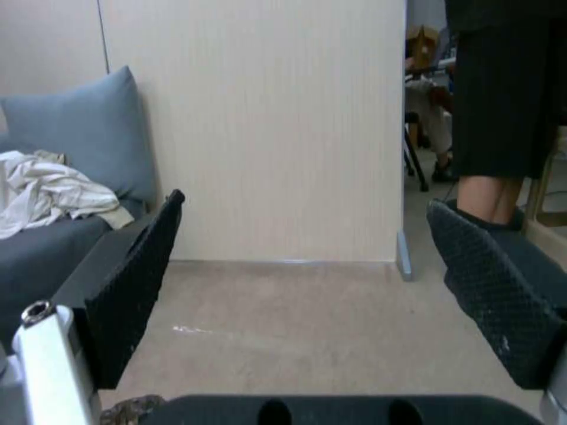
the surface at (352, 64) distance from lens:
1081 mm
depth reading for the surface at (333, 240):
1238 mm
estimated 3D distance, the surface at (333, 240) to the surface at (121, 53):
1103 mm
